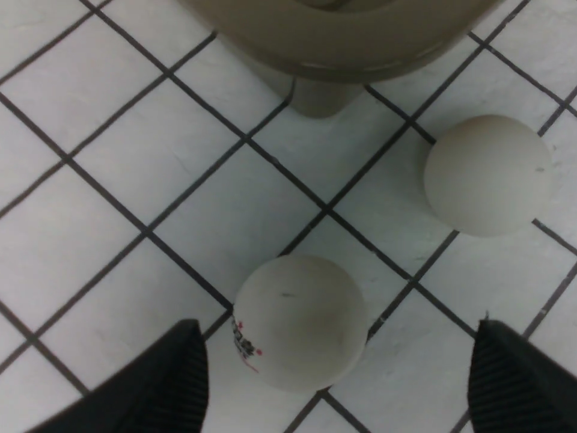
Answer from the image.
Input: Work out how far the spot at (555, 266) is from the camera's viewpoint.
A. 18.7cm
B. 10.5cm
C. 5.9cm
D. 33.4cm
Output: A. 18.7cm
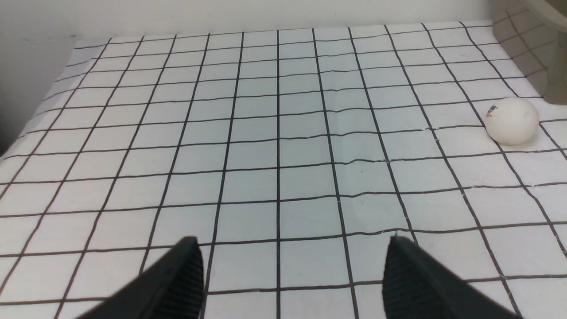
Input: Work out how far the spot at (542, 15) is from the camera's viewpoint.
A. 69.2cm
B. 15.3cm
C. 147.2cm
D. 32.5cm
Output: D. 32.5cm
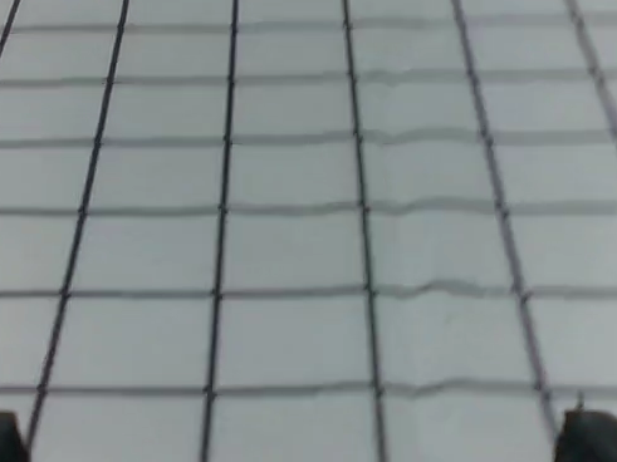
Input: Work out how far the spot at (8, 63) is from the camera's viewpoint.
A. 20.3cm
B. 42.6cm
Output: B. 42.6cm
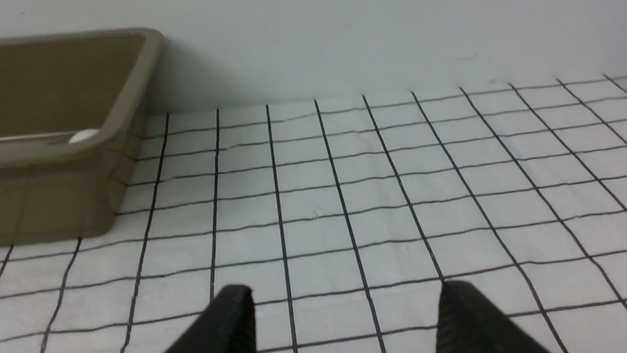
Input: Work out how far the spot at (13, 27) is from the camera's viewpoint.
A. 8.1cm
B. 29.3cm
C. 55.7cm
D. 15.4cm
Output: C. 55.7cm
